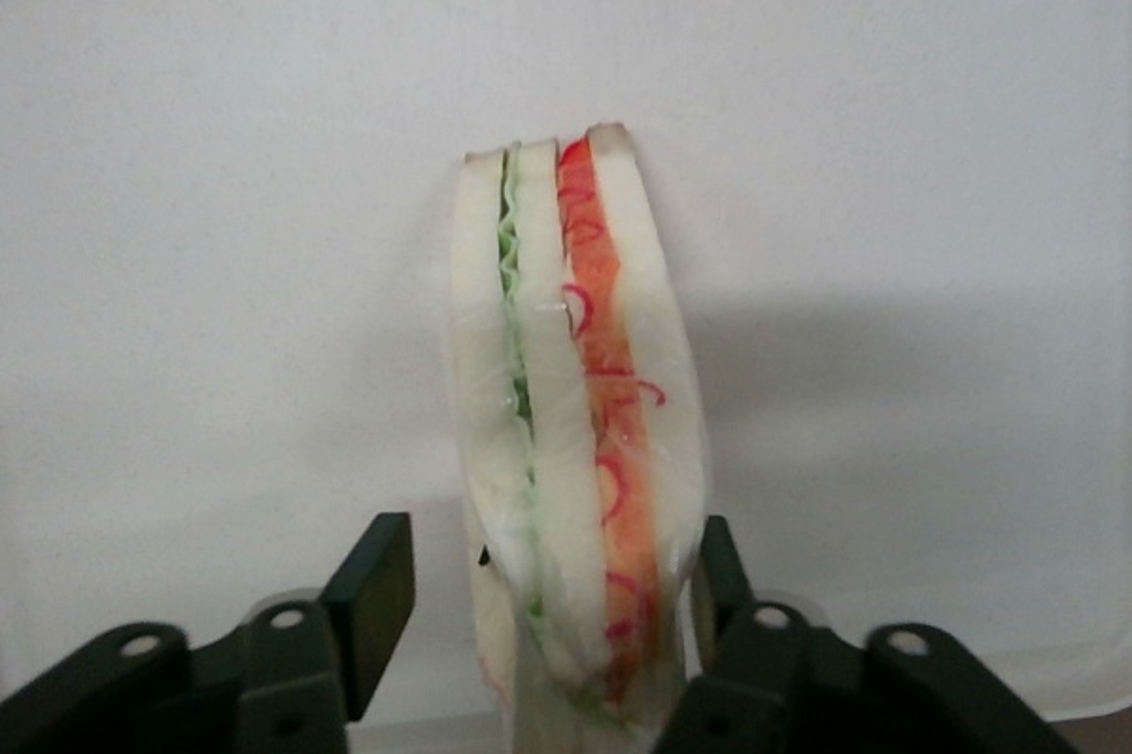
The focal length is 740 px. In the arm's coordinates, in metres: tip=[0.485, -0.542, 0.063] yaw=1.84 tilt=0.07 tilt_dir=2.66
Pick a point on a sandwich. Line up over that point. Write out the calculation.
Sandwich: pixel (567, 433)
Spot straight below the gripper: (555, 545)
Gap right in the picture: about 0.003 m
Gap up in the picture: about 0.031 m
Picture right, in the arm's axes = (cos(yaw), sin(yaw)) = (cos(1.84), sin(1.84)) = (-0.266, 0.964)
Picture up, in the arm's axes = (-sin(yaw), cos(yaw)) = (-0.964, -0.266)
Move = gap right * picture right + gap up * picture up = 0.003 * (-0.266, 0.964) + 0.031 * (-0.964, -0.266) = (-0.031, -0.005) m
Goal = tip + move = (0.485, -0.542) + (-0.031, -0.005) = (0.454, -0.547) m
Length of the move = sqrt((-0.031)^2 + (-0.005)^2) = 0.031 m
Lined up before moving (within 0.02 m)? 0.031 >= 0.02, so no
